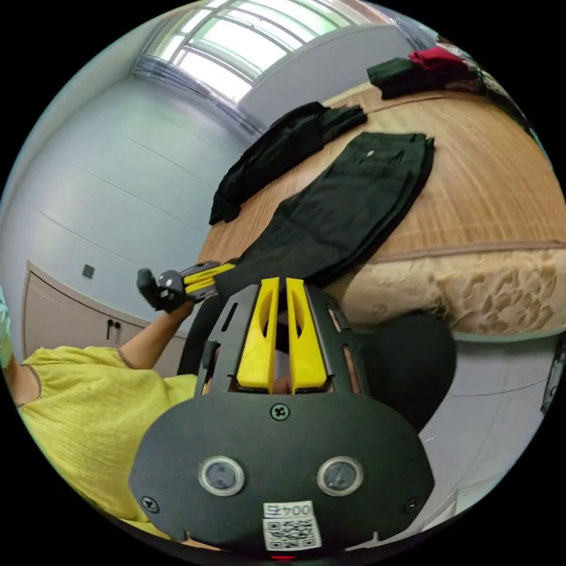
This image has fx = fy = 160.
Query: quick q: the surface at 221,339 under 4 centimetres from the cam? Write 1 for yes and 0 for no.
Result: 0
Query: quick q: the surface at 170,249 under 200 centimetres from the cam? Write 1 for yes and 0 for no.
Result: 1
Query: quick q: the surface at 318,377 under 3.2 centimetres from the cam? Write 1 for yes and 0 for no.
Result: 0
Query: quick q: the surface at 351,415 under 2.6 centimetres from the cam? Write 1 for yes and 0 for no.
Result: 0
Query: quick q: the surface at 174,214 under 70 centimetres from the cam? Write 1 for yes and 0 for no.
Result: 0
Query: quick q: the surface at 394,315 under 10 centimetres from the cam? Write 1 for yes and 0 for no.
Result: 0
